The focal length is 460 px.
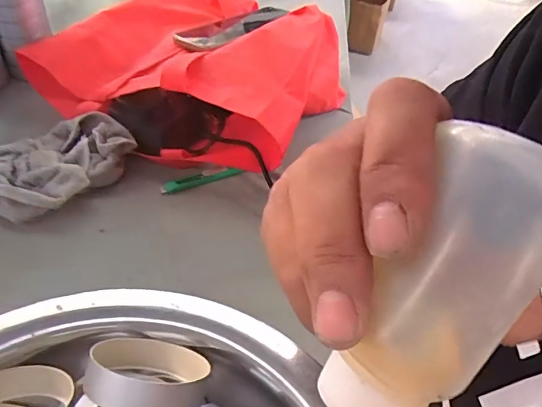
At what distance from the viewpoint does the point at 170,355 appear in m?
0.292

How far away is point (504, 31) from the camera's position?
212.3 centimetres

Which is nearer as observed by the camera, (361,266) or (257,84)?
(361,266)

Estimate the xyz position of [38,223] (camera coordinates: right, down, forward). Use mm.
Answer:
(-208, 18, 413)

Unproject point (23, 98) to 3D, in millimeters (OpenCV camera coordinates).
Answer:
(-308, -131, 572)

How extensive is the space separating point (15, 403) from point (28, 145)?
26.1cm

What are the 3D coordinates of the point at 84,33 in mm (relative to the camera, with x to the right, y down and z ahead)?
(-216, -197, 529)

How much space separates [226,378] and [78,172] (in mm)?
237

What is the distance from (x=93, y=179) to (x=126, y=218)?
0.052m

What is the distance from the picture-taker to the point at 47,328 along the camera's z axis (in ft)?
0.938

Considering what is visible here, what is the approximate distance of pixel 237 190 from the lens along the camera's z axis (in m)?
0.474

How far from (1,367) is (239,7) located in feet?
1.648

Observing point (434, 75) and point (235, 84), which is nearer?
point (235, 84)

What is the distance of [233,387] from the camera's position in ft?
0.954

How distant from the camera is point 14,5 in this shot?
0.515m

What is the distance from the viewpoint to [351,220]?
0.130 m

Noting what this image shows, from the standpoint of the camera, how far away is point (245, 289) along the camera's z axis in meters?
0.379

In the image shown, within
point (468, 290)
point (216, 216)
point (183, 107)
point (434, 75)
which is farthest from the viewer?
point (434, 75)

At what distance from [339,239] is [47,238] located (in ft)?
1.124

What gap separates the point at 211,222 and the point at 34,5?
13.54 inches

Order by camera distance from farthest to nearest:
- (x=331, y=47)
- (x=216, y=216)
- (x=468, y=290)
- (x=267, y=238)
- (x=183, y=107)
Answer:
1. (x=331, y=47)
2. (x=183, y=107)
3. (x=216, y=216)
4. (x=267, y=238)
5. (x=468, y=290)

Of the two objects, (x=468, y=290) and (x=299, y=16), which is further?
(x=299, y=16)

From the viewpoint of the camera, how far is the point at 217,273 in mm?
386
